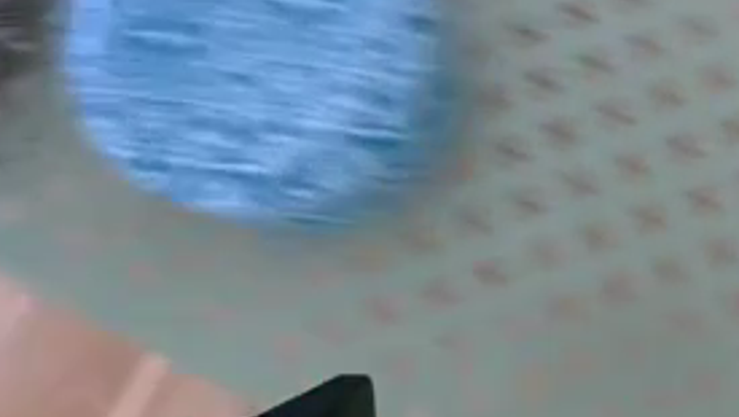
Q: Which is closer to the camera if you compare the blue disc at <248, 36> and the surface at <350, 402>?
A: Of the blue disc at <248, 36> and the surface at <350, 402>, the one in front from the camera's view is the surface at <350, 402>.
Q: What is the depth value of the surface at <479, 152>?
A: The surface at <479, 152> sits 17.9 cm from the camera.
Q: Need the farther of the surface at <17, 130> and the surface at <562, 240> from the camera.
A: Comparing how far the surface at <17, 130> and the surface at <562, 240> are from the camera, the farther is the surface at <17, 130>.
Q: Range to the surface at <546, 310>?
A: Seen from the camera, the surface at <546, 310> lies at a depth of 17.0 cm.
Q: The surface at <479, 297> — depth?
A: The surface at <479, 297> is at a depth of 17.4 cm.
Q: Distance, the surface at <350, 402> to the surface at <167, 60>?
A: distance from the surface at <350, 402> to the surface at <167, 60> is roughly 7.6 cm
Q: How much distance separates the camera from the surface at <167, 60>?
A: The surface at <167, 60> has a depth from the camera of 15.3 cm.
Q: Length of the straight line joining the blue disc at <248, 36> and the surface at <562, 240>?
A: From the blue disc at <248, 36> to the surface at <562, 240> it is 7.0 cm.
